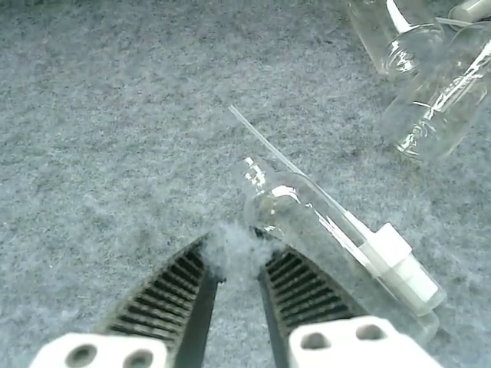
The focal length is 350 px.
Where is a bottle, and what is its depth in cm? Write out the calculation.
Position in the image: (428, 119)
Opposite edges: (425, 68), (477, 117)
Apparent size = sqrt((477 - 425)^2 + (117 - 68)^2) = 71 px
True size: about 4.7 cm
Depth = focal length * true size / apparent size = 350 * 4.7 / 71 = 23.2 cm
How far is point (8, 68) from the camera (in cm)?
25.2
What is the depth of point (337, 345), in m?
0.074
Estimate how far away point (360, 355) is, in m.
0.071
